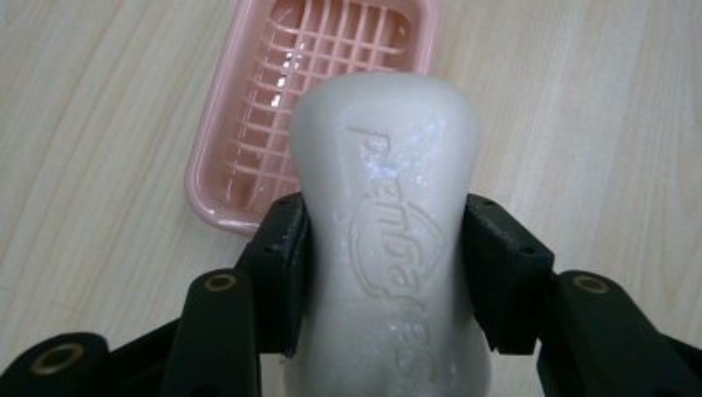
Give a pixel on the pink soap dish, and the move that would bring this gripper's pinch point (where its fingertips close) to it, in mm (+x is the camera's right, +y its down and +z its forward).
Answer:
(221, 177), offset (-63, -16, 35)

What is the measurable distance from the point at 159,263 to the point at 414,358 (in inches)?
5.53

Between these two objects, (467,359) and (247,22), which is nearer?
(467,359)

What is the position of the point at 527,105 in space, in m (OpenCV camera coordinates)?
(0.086, -0.046, 0.174)

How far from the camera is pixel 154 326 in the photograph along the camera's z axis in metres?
0.16

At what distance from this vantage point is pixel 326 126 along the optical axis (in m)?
0.08

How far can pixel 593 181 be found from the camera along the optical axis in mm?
168

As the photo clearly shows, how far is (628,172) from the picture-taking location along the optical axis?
0.17 m

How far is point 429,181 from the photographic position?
75mm

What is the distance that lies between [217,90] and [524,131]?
0.461ft

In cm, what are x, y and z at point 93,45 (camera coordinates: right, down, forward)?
(-13.2, -7.9, 18.3)

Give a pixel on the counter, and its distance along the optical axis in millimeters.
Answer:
(580, 124), 172 millimeters

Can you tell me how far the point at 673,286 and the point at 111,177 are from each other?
266mm

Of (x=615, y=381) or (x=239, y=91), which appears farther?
(x=239, y=91)

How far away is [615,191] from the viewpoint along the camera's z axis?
16.8cm

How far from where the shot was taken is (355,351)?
2.70 inches

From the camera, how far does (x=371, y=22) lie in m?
0.17

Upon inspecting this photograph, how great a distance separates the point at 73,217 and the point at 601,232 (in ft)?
0.81
